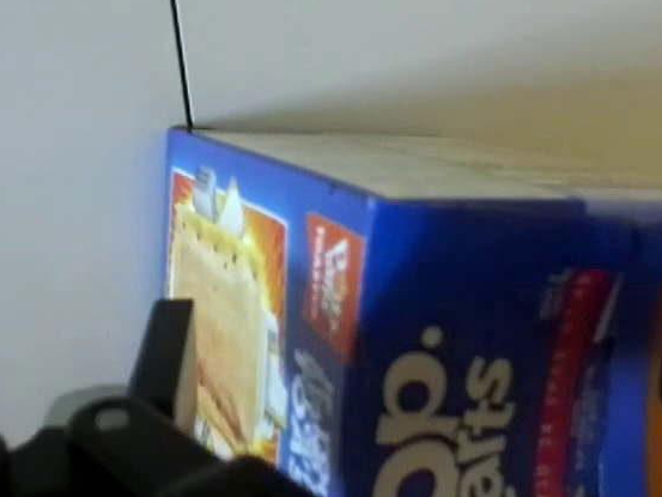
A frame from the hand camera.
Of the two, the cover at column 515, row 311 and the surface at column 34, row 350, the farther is the surface at column 34, row 350.
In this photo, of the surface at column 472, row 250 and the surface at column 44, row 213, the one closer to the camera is the surface at column 472, row 250.
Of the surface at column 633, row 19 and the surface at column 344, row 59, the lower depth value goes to the surface at column 344, row 59.
